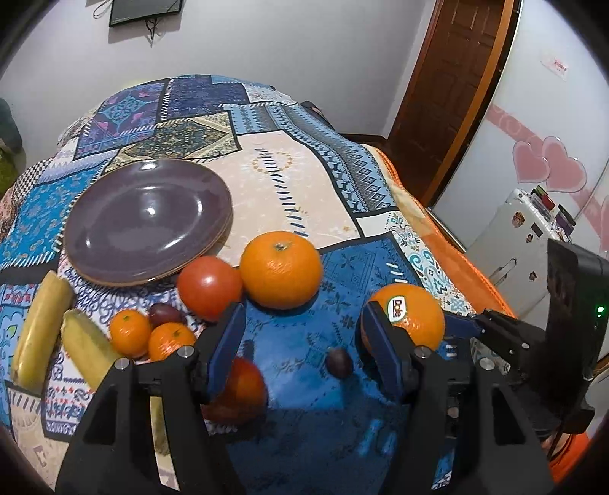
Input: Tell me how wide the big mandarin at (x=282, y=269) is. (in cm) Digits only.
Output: 6.4
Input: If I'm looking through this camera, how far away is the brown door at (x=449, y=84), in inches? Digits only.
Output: 49.9
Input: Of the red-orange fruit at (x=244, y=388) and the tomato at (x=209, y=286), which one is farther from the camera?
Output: tomato
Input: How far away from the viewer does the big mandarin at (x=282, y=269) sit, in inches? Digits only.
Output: 6.5
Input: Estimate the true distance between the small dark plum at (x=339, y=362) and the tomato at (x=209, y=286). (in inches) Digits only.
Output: 4.1
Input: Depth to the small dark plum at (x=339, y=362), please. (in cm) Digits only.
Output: 15.2
